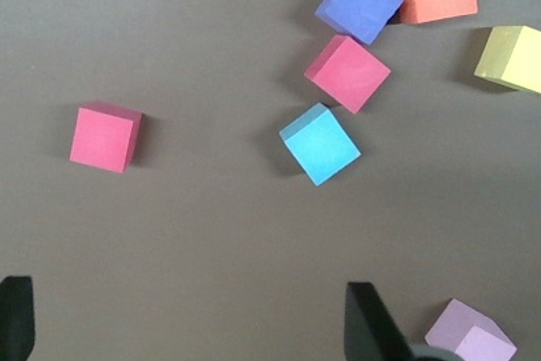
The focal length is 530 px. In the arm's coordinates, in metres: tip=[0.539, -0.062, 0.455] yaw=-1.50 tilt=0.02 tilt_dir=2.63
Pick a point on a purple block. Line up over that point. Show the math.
Purple block: pixel (358, 7)
Going straight down, the gripper lands at: (220, 119)
Gap right in the picture: about 0.146 m
Gap up in the picture: about 0.121 m
Picture right, in the arm's axes = (cos(yaw), sin(yaw)) = (cos(-1.50), sin(-1.50)) = (0.071, -0.997)
Picture up, in the arm's axes = (-sin(yaw), cos(yaw)) = (0.997, 0.071)
Move = gap right * picture right + gap up * picture up = 0.146 * (0.071, -0.997) + 0.121 * (0.997, 0.071) = (0.131, -0.137) m
New position = tip + move = (0.539, -0.062) + (0.131, -0.137) = (0.670, -0.199) m
Length of the move = sqrt(0.131^2 + (-0.137)^2) = 0.190 m
Already lined up (within 0.02 m)? 0.190 >= 0.02, so no
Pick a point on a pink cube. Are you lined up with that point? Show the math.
Pink cube: pixel (345, 69)
Going straight down, the gripper lands at: (220, 119)
Gap right in the picture: about 0.133 m
Gap up in the picture: about 0.058 m
Picture right, in the arm's axes = (cos(yaw), sin(yaw)) = (cos(-1.50), sin(-1.50)) = (0.071, -0.997)
Picture up, in the arm's axes = (-sin(yaw), cos(yaw)) = (0.997, 0.071)
Move = gap right * picture right + gap up * picture up = 0.133 * (0.071, -0.997) + 0.058 * (0.997, 0.071) = (0.067, -0.128) m
New position = tip + move = (0.539, -0.062) + (0.067, -0.128) = (0.606, -0.190) m
Length of the move = sqrt(0.067^2 + (-0.128)^2) = 0.144 m
Lined up (within 0.02 m)? 0.144 >= 0.02, so no
